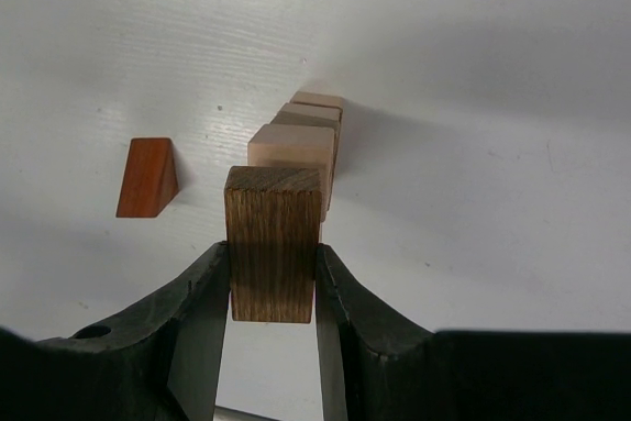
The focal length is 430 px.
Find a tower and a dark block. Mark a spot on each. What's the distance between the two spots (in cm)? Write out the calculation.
Tower: pixel (297, 148), depth ~ 15.3 cm
Dark block: pixel (273, 228), depth ~ 14.0 cm
Difference in the image plane ~ 2.8 cm
Depth difference = 15.3 - 14.0 = 1.3 cm
Distance = sqrt(difference in the image plane**2 + depth difference**2) = sqrt(2.8**2 + 1.3**2) = 3.1 cm
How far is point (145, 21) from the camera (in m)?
0.272
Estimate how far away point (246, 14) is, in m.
0.263
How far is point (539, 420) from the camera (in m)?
0.030
